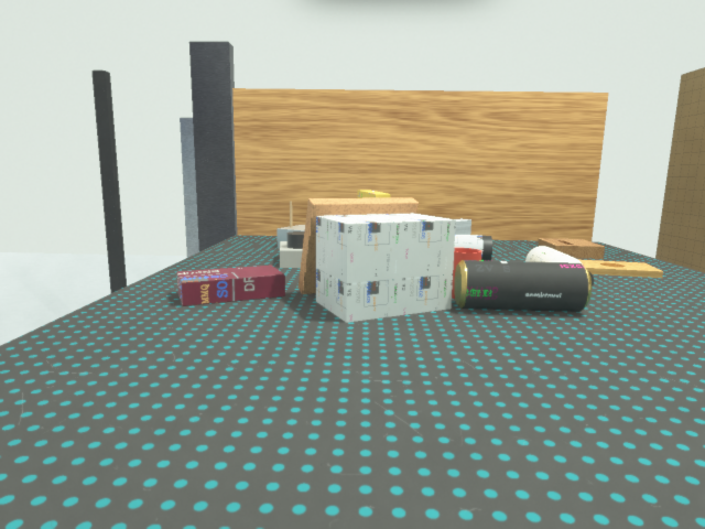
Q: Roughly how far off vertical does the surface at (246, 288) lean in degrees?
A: 0°.
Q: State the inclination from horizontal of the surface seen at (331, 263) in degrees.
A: 90°.
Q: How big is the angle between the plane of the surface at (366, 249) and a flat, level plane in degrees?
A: 90°.
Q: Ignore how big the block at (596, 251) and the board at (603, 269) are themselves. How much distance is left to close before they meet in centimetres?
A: 7.2 centimetres.
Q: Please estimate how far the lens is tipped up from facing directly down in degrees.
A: 79°.
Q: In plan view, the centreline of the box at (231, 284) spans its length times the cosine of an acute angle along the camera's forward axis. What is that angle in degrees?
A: 65°.
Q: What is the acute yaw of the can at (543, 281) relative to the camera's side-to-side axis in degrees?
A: 3°.
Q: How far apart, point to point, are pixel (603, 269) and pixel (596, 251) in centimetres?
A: 15.4 centimetres.
